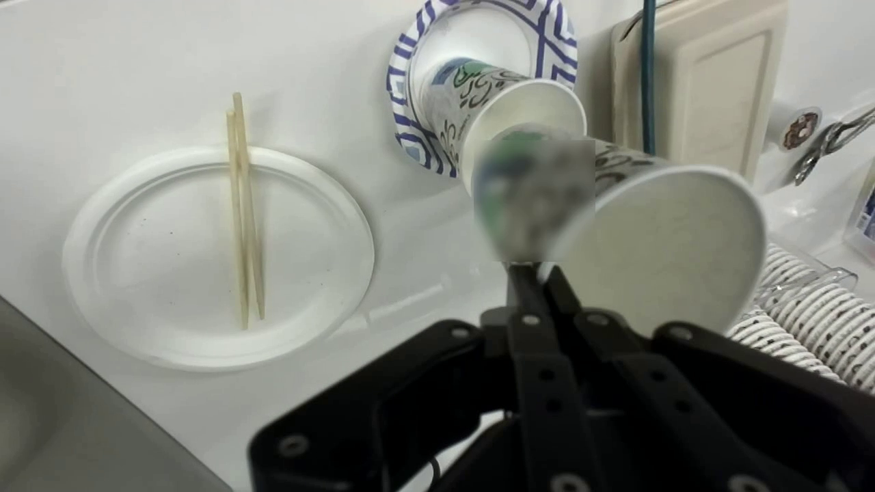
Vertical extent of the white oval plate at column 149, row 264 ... 16 mm
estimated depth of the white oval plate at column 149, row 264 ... 390 mm
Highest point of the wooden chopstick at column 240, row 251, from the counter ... 17 mm
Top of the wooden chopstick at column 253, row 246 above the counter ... 28 mm
